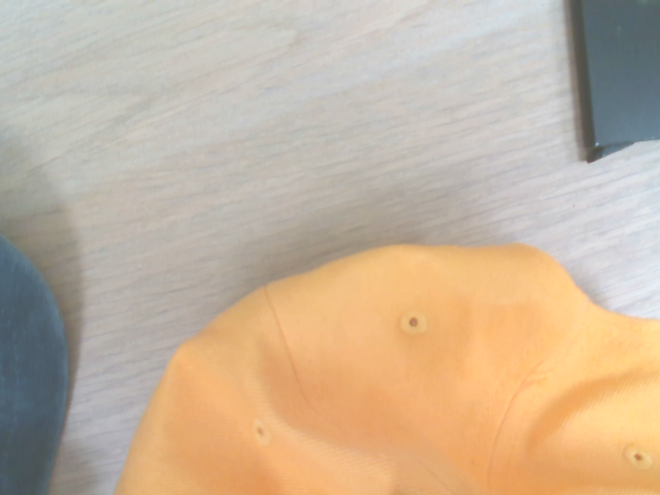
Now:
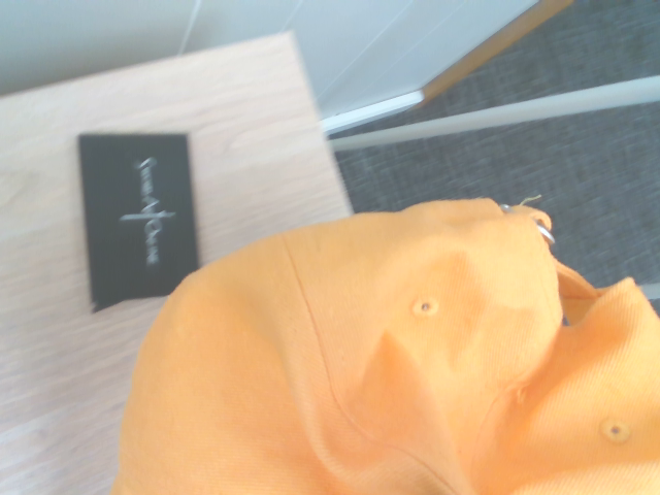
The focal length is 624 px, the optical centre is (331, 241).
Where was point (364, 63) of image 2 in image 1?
out of view
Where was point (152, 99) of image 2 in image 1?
out of view
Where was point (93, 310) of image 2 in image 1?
[586, 158]
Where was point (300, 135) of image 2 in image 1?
out of view
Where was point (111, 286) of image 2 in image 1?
[615, 117]
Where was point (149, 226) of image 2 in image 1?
out of view
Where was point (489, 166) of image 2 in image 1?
out of view
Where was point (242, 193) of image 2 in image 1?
out of view
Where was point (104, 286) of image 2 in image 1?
[604, 117]
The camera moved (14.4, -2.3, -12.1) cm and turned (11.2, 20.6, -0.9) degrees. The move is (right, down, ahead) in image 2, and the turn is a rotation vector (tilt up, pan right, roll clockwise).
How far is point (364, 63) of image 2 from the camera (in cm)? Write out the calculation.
Same point in image 1: out of view, so can't triangulate
Estimated depth ≈ 83.9 cm
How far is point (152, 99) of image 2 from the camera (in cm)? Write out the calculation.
Same point in image 1: out of view, so can't triangulate
Estimated depth ≈ 39.1 cm
